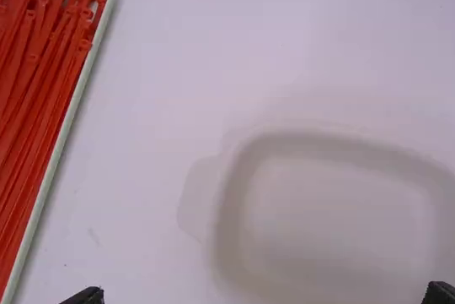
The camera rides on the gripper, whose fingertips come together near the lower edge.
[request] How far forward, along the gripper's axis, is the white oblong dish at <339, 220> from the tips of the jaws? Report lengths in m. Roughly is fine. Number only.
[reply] 0.16
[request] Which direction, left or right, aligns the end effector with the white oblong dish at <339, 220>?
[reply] right
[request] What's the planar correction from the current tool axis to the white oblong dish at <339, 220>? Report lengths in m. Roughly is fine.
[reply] 0.06 right, then 0.07 down
